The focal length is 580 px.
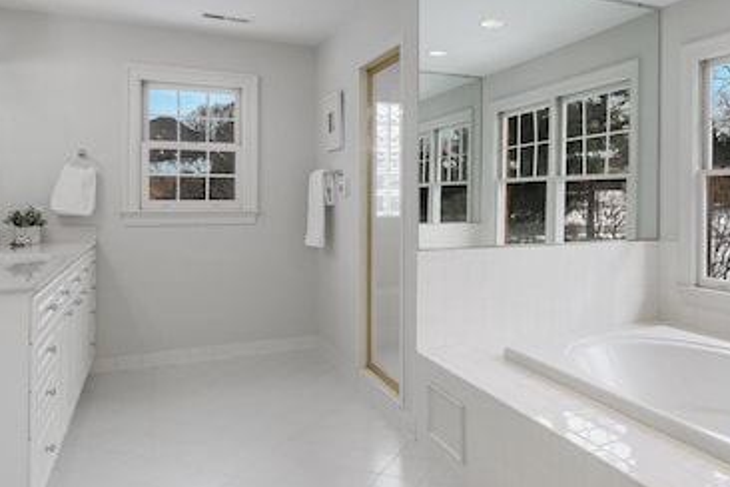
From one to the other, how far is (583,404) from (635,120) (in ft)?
6.17

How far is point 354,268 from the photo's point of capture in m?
3.80

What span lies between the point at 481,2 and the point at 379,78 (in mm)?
834

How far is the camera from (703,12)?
9.50 ft

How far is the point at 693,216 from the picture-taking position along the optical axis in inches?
121

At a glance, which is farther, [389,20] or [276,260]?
[276,260]

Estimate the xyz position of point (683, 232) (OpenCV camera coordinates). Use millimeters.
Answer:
(1847, -59, 3116)

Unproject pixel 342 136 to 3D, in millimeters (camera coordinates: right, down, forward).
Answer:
(-133, -724, 3928)

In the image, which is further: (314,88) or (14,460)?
(314,88)

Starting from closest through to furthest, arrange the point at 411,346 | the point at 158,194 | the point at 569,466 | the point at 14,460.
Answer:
the point at 569,466 < the point at 14,460 < the point at 411,346 < the point at 158,194

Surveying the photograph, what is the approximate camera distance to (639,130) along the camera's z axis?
3.19m

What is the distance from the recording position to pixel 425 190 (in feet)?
9.55

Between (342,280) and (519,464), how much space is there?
221 cm

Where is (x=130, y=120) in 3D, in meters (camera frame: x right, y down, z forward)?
(-1.57, -0.86, 4.27)

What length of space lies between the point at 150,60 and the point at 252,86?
0.68m

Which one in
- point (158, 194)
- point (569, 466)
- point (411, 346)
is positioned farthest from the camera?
point (158, 194)

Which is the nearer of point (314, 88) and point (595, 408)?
point (595, 408)

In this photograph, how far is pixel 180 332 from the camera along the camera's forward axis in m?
4.51

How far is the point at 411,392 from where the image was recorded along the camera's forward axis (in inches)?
118

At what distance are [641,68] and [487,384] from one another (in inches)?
83.8

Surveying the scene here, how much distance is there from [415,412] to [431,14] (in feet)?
6.48

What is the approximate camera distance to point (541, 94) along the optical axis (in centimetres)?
306

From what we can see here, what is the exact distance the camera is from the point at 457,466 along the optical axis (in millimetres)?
2529
